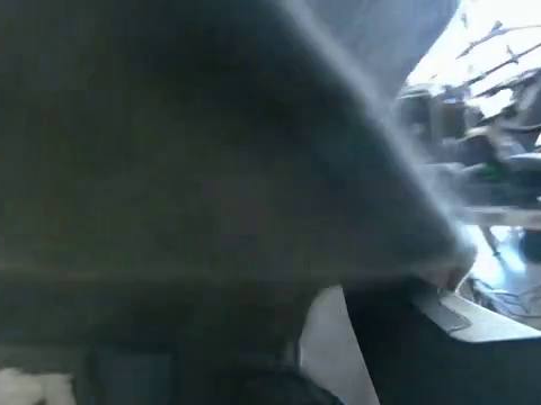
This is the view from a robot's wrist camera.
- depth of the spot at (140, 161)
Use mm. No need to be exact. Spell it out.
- fifty-nine millimetres
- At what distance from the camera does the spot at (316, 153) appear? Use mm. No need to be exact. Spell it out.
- sixty-four millimetres
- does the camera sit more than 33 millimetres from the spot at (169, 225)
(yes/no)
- yes
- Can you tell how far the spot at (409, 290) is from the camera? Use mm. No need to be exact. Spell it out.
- seventy-six millimetres
